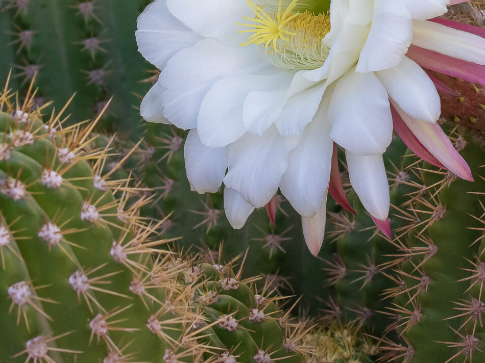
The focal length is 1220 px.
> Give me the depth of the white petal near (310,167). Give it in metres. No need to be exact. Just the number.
0.44
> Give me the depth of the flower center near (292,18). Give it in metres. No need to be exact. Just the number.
0.47
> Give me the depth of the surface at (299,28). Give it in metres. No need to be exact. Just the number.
0.48
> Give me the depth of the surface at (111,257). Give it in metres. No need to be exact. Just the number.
0.46
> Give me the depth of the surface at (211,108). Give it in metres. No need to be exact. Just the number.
0.45
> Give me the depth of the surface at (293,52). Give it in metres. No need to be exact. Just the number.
0.48
